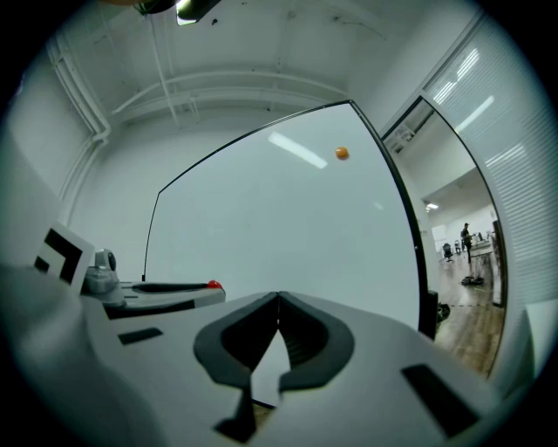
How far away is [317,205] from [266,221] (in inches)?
4.84

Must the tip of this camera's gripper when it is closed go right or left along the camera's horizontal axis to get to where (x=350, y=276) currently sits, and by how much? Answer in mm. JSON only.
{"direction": "right", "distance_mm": 133}

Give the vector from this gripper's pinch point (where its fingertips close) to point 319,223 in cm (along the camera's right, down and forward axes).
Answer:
(8.5, -5.3, 15.2)

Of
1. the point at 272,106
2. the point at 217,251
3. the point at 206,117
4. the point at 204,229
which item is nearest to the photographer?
the point at 217,251

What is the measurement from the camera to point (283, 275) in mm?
259

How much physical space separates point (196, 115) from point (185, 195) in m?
1.709

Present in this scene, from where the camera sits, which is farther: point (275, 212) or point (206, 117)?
point (206, 117)

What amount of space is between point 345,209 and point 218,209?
1.157ft

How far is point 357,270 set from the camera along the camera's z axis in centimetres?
20.9

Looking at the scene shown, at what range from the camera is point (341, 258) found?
22.5 centimetres

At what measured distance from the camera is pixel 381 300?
0.579ft

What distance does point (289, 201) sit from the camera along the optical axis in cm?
29.9

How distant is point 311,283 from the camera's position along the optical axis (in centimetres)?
23.4

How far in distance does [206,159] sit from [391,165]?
674 millimetres

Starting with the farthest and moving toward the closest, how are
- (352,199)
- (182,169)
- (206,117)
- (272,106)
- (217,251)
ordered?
(272,106)
(206,117)
(182,169)
(217,251)
(352,199)

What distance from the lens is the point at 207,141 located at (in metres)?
1.329

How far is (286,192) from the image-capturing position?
309mm

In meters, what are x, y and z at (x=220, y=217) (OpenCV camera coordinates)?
(-0.181, -0.019, 0.374)

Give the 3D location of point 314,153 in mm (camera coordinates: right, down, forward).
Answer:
(87, -182, 309)

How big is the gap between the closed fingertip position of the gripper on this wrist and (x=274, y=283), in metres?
0.170

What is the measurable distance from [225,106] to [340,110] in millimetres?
2222

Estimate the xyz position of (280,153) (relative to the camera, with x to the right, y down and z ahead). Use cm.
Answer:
(-0.1, -20.5, 35.2)

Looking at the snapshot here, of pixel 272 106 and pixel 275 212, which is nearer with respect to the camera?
pixel 275 212

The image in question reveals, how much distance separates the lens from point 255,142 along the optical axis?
1.350 ft

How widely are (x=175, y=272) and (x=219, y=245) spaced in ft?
0.868

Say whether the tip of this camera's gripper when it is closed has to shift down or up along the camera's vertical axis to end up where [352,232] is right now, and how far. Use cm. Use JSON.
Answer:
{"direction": "up", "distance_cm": 3.7}

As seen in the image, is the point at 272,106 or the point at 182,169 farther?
the point at 272,106
